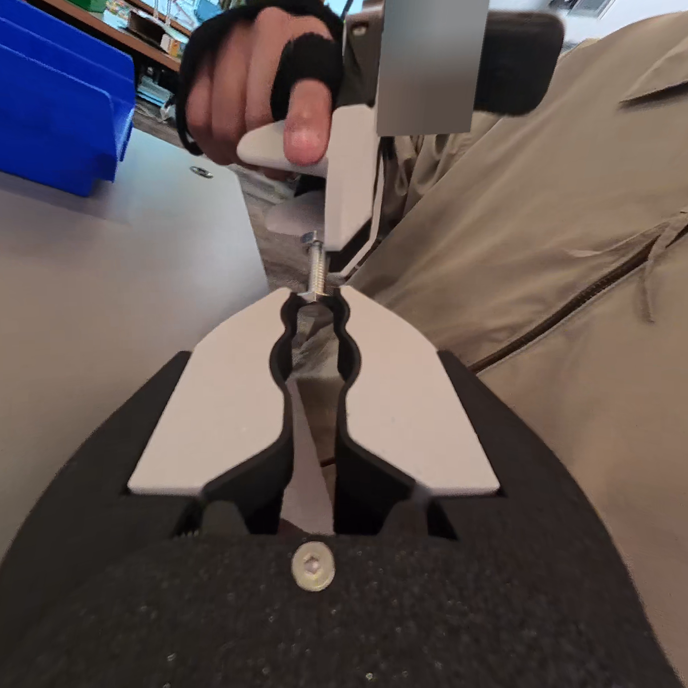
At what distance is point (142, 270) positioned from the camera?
0.289m

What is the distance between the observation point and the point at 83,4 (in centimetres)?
108.3

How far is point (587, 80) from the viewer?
0.299m

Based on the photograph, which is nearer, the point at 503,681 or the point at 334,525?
the point at 503,681

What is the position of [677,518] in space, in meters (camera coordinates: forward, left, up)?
(0.195, -0.161, -0.084)

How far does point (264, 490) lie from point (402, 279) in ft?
1.077

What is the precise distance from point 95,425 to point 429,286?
0.906ft

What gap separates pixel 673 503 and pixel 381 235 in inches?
13.80

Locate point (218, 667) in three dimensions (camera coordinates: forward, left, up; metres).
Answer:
(0.043, 0.015, -0.036)

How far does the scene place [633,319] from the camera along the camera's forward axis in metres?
0.233

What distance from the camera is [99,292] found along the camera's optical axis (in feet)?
0.813

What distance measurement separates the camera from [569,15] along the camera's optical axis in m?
3.352

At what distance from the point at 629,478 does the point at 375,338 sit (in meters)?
0.195

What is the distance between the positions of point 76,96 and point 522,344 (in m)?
0.395

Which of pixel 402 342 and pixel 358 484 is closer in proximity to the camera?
pixel 358 484

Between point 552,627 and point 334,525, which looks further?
point 334,525

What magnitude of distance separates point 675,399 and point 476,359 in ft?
0.372

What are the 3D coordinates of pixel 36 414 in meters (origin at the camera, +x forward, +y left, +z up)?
(0.172, 0.155, -0.035)

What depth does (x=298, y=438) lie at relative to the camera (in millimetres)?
253

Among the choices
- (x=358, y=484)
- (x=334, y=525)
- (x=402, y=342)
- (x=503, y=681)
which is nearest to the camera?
(x=503, y=681)

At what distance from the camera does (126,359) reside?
8.74 inches

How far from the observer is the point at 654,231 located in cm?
23.5

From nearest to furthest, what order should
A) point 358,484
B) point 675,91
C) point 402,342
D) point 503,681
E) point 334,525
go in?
point 503,681
point 358,484
point 402,342
point 334,525
point 675,91
